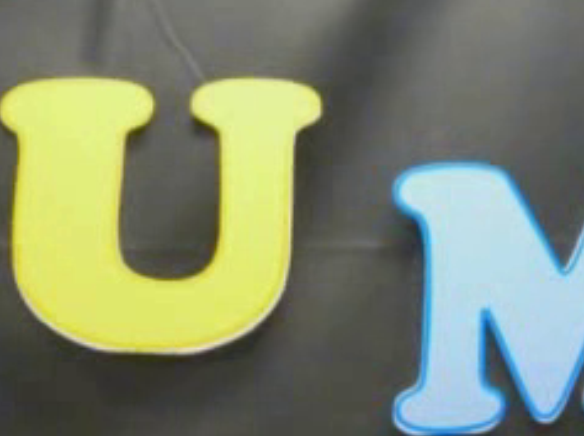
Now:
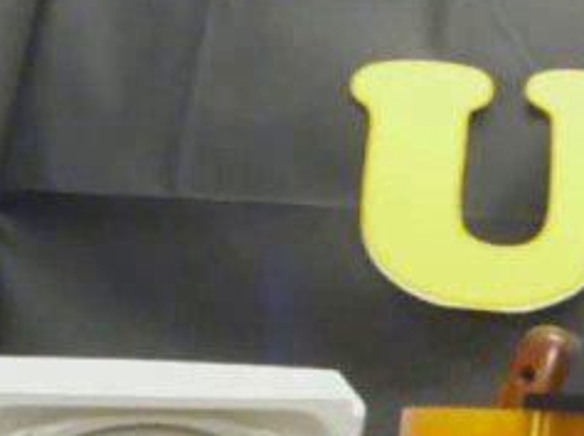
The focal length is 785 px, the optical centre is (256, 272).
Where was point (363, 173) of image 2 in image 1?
[13, 207]
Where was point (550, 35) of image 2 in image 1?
[222, 42]
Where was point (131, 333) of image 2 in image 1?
out of view
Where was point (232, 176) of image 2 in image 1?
out of view
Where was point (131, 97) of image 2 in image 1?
out of view
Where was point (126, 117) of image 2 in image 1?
out of view
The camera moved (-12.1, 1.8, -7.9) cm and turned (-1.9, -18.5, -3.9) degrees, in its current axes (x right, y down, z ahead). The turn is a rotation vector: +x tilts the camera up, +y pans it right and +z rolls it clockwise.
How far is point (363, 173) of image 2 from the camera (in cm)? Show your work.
Same point in image 1: (13, 207)
Lens distortion: too large to triangulate
Depth by eye ≈ 98.7 cm
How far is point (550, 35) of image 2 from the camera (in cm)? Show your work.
Same point in image 1: (222, 42)
Lens distortion: too large to triangulate
Depth by eye ≈ 93.7 cm
